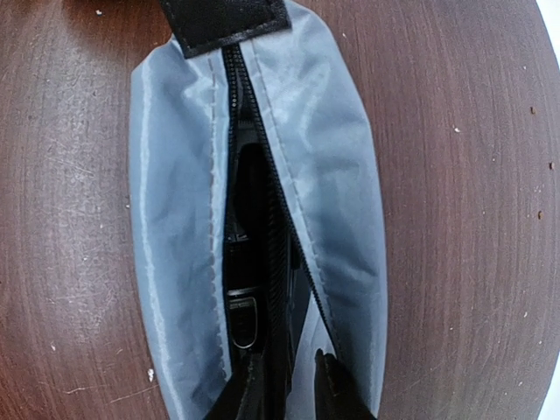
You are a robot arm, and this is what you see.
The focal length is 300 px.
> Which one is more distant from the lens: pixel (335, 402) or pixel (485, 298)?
pixel (485, 298)
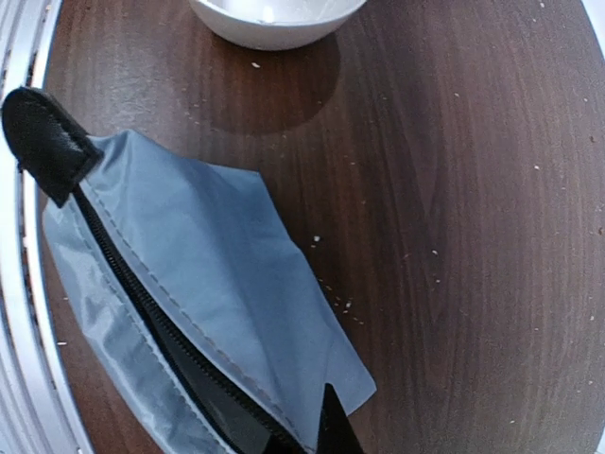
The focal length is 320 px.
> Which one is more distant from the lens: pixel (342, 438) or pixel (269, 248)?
pixel (269, 248)
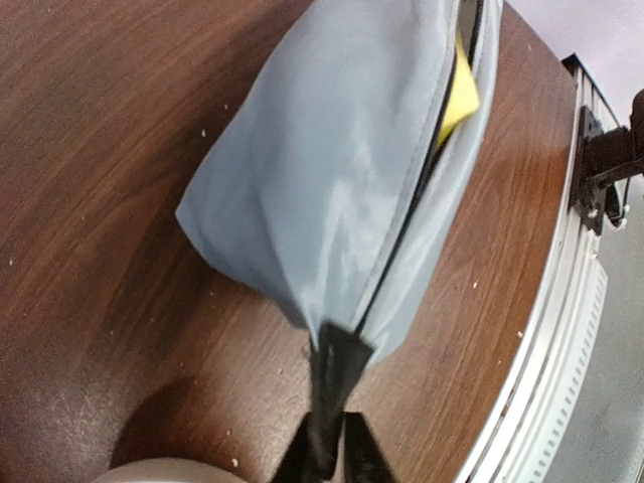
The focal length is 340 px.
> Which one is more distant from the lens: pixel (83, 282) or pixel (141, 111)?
pixel (141, 111)
